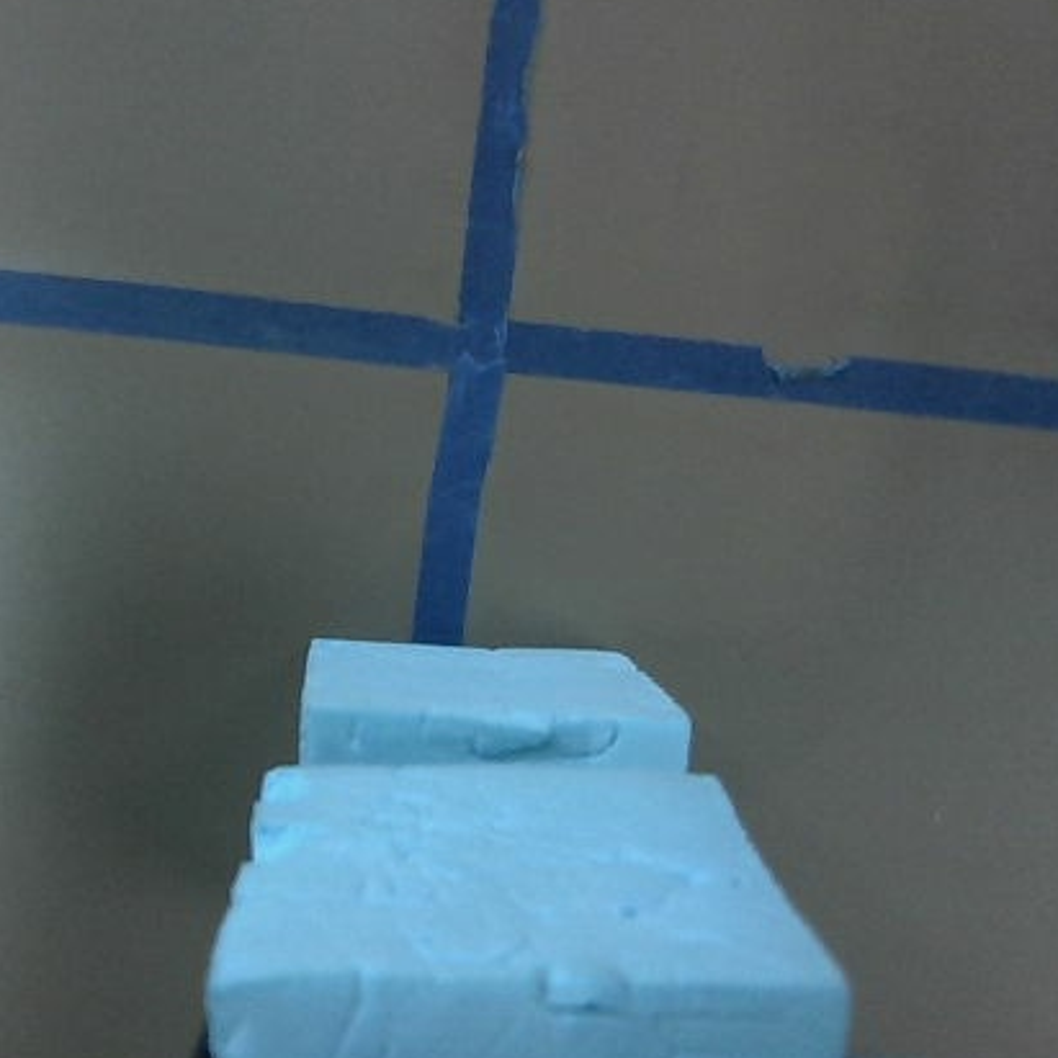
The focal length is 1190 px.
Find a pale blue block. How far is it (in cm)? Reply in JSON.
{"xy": [377, 701], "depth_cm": 17.8}
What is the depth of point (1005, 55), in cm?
22.2
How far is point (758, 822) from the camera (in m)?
0.24
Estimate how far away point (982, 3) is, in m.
0.22
